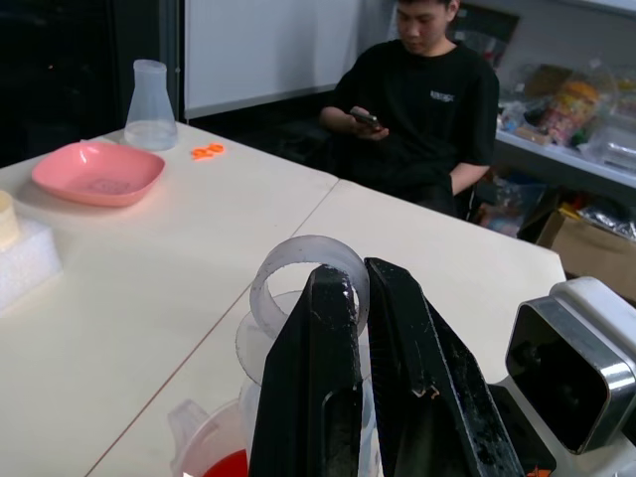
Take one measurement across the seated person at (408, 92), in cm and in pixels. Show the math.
Real size ≈ 48.1 cm
Edge pixels: (347, 71), (496, 122)
Size in the image = √((496 - 347)² + (122 - 71)²) = 157 px
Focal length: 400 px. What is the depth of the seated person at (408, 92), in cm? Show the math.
Distance = focal length · real size / size in the image = 400 · 48.1 / 157 = 122.5 cm
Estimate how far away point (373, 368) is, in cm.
7.8
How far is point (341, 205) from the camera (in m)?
0.650
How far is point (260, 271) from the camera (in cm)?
9.5
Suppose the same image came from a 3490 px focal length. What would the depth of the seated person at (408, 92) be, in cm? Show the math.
Distance = focal length · real size / size in the image = 3490 · 48.1 / 157 = 1069.2 cm
